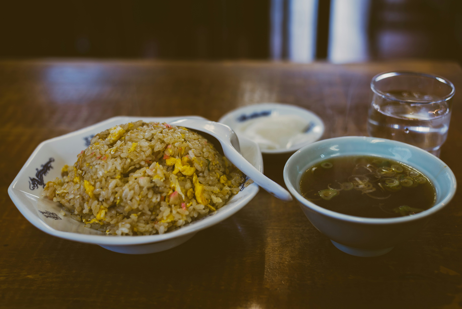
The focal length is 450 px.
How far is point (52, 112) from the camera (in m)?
0.603
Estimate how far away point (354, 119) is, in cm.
55.4
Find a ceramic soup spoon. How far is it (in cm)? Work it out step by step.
Position in the image: (234, 153)
Endpoints: (184, 119), (289, 201)
Size in pixels = √((289 − 184)² + (201 − 119)²) = 133 px
Actual size ≈ 11.1 cm
Distance from the camera = focal length × actual size / size in pixels = 450 × 11.1 / 133 = 37.6 cm
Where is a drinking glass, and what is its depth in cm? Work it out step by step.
Position in the image: (410, 109)
Endpoints: (373, 98), (449, 120)
Size in pixels = √((449 − 373)² + (120 − 98)²) = 79 px
Actual size ≈ 8.0 cm
Distance from the camera = focal length × actual size / size in pixels = 450 × 8.0 / 79 = 45.6 cm
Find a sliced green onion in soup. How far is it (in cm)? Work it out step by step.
Position in the image: (407, 210)
Endpoints: (393, 210), (423, 210)
Size in pixels = 423 − 393 = 30 px
Actual size ≈ 2.1 cm
Distance from the camera = focal length × actual size / size in pixels = 450 × 2.1 / 30 = 31.5 cm
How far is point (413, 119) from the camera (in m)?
0.436
